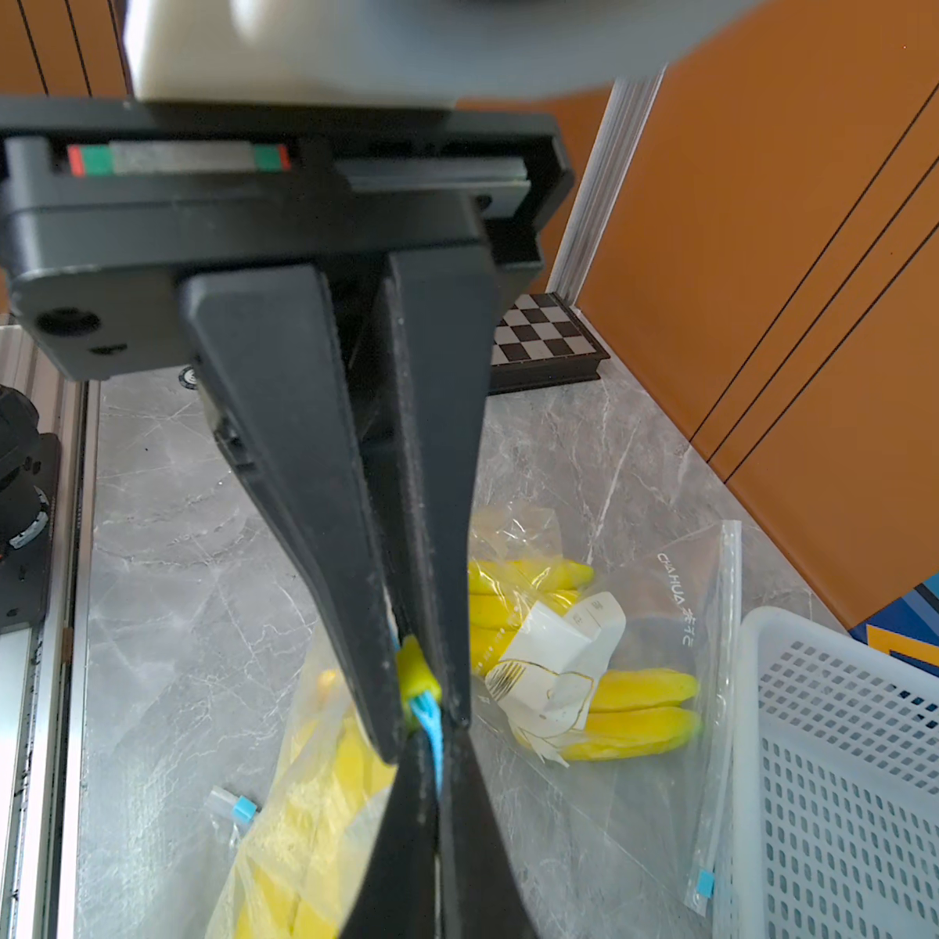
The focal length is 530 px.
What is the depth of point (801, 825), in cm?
42.0
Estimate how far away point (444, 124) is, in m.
0.10
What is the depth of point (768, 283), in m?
0.61
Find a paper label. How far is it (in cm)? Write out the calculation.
Location: (547, 673)
Edges: (509, 647), (597, 683)
Apparent size = sqrt((597 - 509)^2 + (683 - 647)^2) = 95 px
True size: about 6.4 cm
Distance from the camera = focal length * true size / apparent size = 530 * 6.4 / 95 = 35.7 cm
